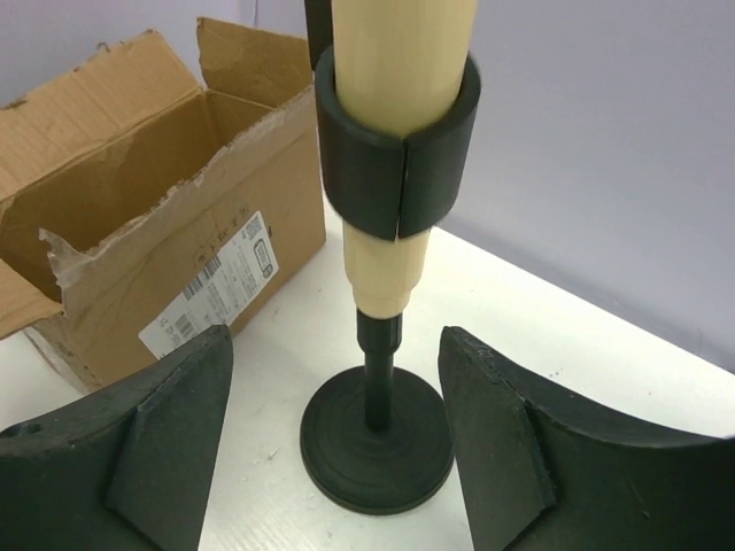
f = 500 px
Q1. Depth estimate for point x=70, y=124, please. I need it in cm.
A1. 37.7 centimetres.

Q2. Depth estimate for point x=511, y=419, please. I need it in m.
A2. 0.089 metres.

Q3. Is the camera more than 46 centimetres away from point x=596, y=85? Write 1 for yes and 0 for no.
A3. 0

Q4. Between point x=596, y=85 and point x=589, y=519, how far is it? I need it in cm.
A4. 36.6 centimetres.

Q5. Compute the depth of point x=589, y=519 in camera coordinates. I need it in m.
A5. 0.063 metres.

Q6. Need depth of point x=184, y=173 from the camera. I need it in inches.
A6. 18.5 inches.

